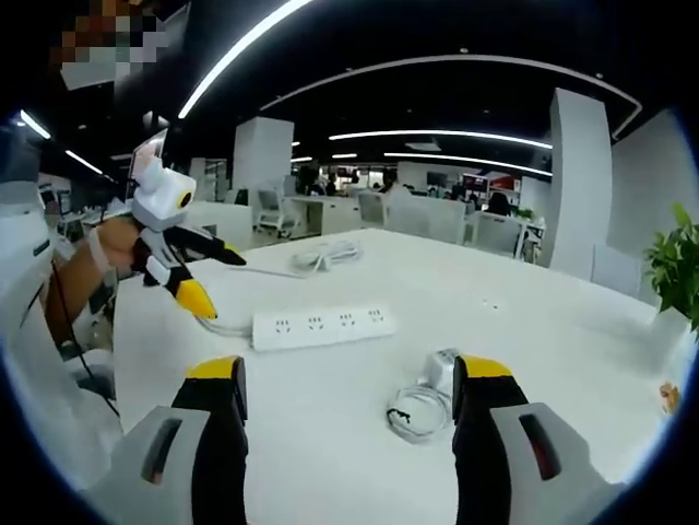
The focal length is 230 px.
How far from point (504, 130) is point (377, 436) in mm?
5106

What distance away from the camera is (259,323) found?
0.29 metres

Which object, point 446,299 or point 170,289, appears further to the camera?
point 446,299

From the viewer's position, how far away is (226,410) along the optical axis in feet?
0.22

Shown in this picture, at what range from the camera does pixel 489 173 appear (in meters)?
4.23

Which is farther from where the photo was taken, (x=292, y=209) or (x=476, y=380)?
(x=292, y=209)

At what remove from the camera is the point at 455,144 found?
14.186ft

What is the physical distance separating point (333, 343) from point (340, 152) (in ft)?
17.83

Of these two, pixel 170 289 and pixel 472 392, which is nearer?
pixel 472 392

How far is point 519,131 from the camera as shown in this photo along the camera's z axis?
306.4 cm

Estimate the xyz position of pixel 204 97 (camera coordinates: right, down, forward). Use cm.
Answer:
(-268.8, -306.2, 287.1)

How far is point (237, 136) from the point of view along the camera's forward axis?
429.2 centimetres

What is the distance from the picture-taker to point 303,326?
297mm

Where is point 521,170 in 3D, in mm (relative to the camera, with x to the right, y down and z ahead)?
(3853, -2038, 3781)

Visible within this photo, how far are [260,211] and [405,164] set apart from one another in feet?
10.89

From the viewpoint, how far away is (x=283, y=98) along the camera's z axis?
3.43 metres

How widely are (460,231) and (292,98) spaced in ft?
13.85

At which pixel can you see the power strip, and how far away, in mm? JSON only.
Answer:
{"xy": [323, 324], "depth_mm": 306}
